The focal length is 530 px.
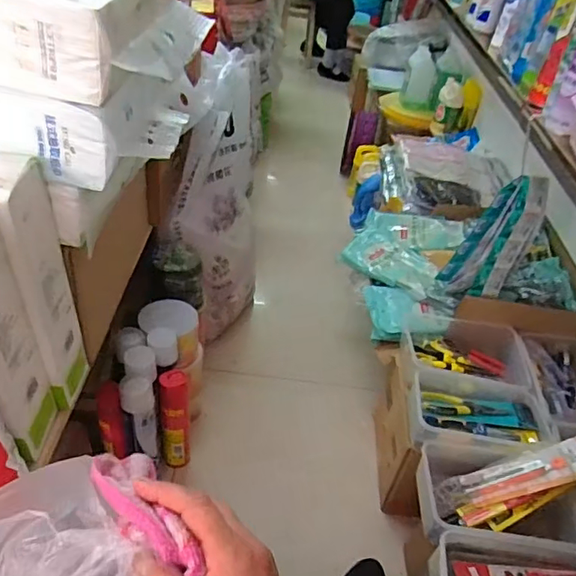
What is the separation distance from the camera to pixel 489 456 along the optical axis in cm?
99.5

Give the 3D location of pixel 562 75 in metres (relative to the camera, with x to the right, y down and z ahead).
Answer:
(0.471, -0.356, 0.997)

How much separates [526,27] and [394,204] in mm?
514

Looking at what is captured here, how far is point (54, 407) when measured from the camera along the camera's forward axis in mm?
695

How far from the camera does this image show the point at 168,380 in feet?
3.491

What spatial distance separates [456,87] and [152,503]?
2.263 meters

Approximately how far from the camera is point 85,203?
64.4cm

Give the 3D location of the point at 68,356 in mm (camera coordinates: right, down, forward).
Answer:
(-300, 96, 709)

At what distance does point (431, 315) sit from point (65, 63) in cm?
100.0

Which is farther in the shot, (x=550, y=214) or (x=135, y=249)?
(x=550, y=214)

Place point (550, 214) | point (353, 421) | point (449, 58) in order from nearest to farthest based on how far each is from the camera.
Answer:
point (353, 421) → point (550, 214) → point (449, 58)

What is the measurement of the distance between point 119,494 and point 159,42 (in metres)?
0.541

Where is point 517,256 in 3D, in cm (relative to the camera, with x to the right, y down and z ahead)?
(49.3, -5.9, 119.5)

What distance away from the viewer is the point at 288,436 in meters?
1.290

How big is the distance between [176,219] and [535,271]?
0.872m

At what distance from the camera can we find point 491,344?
49.86 inches

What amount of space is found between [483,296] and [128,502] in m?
1.054

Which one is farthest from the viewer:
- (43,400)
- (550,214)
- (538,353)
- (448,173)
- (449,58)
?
(449,58)

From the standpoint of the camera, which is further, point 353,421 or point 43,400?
point 353,421

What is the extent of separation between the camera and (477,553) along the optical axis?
803 millimetres

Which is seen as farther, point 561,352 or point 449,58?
point 449,58

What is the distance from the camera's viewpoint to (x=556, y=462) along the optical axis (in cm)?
92.8

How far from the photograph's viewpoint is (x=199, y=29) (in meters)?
0.734
